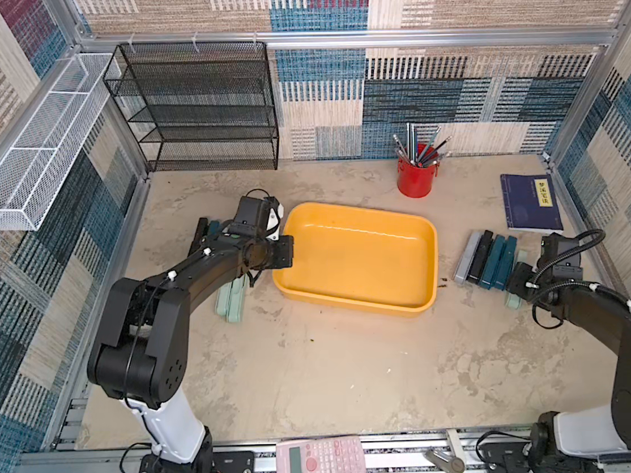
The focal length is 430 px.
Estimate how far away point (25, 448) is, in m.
0.79
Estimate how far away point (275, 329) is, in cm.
92.6
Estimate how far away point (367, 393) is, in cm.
83.8
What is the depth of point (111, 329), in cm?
49.0
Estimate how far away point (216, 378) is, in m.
0.86
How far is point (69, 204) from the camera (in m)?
0.93
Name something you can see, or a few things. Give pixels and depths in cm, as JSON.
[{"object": "pink calculator", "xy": [311, 463], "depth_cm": 75.1}, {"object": "white wire mesh basket", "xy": [20, 187], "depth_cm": 72.2}, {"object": "red pen cup", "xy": [414, 180], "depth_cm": 111.5}]
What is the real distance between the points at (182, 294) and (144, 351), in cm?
7.4
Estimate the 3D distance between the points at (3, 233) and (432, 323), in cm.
83.6
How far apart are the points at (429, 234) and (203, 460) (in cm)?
63.4
